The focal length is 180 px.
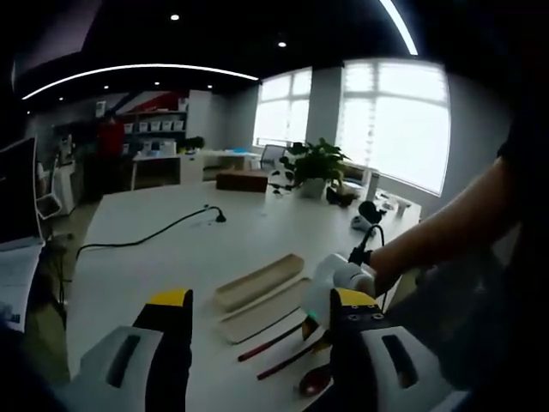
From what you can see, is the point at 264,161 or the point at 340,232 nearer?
the point at 340,232

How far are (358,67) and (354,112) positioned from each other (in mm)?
871

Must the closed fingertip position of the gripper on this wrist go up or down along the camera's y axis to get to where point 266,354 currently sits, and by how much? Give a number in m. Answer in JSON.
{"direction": "down", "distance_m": 0.190}

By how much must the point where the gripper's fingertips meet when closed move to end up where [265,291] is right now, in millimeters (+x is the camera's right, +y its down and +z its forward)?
(1, 131, 241)

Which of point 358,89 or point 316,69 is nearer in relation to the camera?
point 358,89

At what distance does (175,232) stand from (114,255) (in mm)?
230

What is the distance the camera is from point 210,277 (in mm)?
389

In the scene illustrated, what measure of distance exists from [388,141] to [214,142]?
509.3 cm

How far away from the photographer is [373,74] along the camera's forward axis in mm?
1868

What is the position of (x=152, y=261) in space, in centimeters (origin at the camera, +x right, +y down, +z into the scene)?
(-30.1, 14.1, 39.6)

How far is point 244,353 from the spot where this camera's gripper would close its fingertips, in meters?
0.214

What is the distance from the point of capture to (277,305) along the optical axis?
1.093ft

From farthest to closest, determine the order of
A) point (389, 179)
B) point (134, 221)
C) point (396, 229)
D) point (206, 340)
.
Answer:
point (389, 179)
point (396, 229)
point (134, 221)
point (206, 340)

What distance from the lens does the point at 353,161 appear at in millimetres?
2540

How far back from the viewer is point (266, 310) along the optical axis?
0.319m

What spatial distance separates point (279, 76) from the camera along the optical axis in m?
3.568

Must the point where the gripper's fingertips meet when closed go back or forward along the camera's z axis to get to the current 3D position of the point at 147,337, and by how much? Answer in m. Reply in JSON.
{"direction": "back", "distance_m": 0.074}

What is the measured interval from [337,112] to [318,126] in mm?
460

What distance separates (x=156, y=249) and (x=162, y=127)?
5458mm

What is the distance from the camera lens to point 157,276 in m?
0.350

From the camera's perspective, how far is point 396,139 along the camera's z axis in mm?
1900

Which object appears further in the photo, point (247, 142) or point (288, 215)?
point (247, 142)

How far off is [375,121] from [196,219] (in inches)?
106.61

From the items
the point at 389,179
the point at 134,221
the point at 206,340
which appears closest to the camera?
the point at 206,340

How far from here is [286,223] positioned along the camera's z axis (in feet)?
2.341

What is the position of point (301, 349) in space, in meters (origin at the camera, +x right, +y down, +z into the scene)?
(0.060, 0.243, 0.236)

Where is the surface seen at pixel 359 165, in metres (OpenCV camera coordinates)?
(1.390, -0.631, 2.394)
